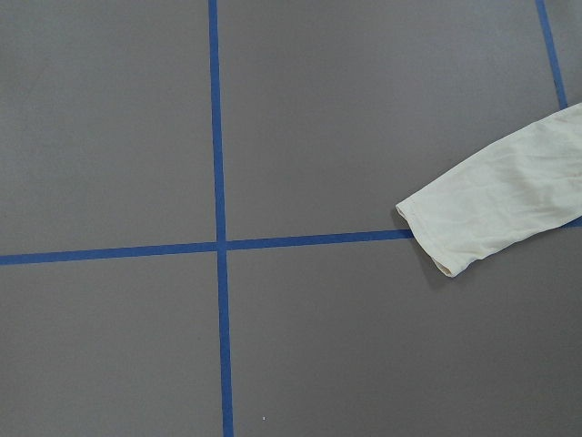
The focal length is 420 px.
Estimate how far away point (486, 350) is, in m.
0.429
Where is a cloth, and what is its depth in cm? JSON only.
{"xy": [516, 190], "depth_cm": 46.0}
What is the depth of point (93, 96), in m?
0.470
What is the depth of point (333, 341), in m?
0.426
